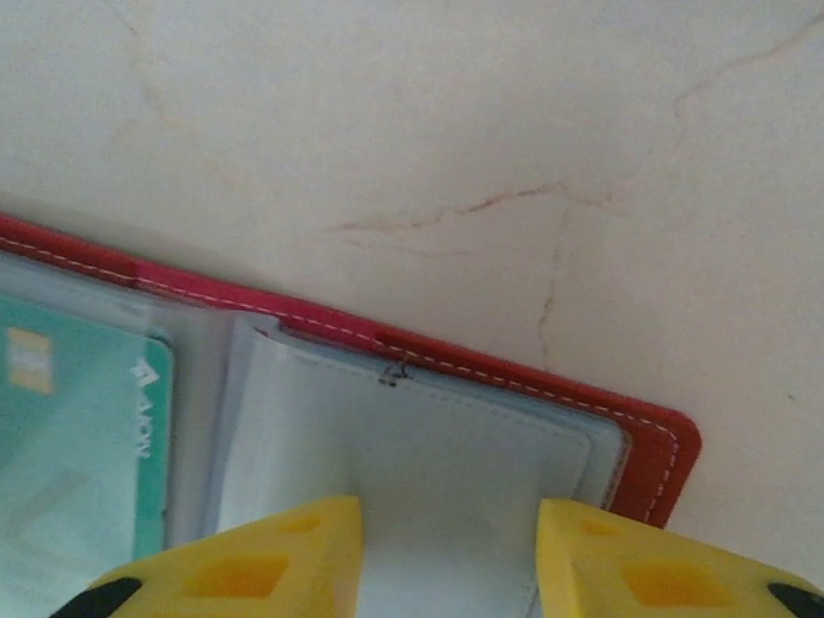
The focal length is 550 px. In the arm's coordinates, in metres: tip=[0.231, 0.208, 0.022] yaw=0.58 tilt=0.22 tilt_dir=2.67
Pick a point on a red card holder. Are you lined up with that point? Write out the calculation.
Red card holder: at (666, 443)
Where the gripper would land: (452, 515)
Error right in the image ~ 0.036 m
Error up in the image ~ 0.013 m
Image right, in the arm's axes = (cos(yaw), sin(yaw)) = (cos(0.58), sin(0.58)) = (0.836, 0.548)
Image up, in the arm's axes = (-sin(yaw), cos(yaw)) = (-0.548, 0.836)
Move = error right * image right + error up * image up = 0.036 * (0.836, 0.548) + 0.013 * (-0.548, 0.836) = (0.023, 0.031) m
New position = tip + move = (0.231, 0.208) + (0.023, 0.031) = (0.254, 0.239) m
Length of the move = sqrt(0.023**2 + 0.031**2) = 0.039 m
Lined up (within 0.02 m)? 0.039 >= 0.02, so no
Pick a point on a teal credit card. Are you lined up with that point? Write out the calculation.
Teal credit card: at (85, 384)
Where the gripper would land: (452, 515)
Error right in the image ~ -0.063 m
Error up in the image ~ 0.023 m
Image right, in the arm's axes = (cos(yaw), sin(yaw)) = (cos(0.58), sin(0.58)) = (0.836, 0.548)
Image up, in the arm's axes = (-sin(yaw), cos(yaw)) = (-0.548, 0.836)
Move = error right * image right + error up * image up = -0.063 * (0.836, 0.548) + 0.023 * (-0.548, 0.836) = (-0.065, -0.015) m
New position = tip + move = (0.231, 0.208) + (-0.065, -0.015) = (0.166, 0.193) m
Length of the move = sqrt((-0.065)**2 + (-0.015)**2) = 0.067 m
Lined up (within 0.02 m)? 0.067 >= 0.02, so no
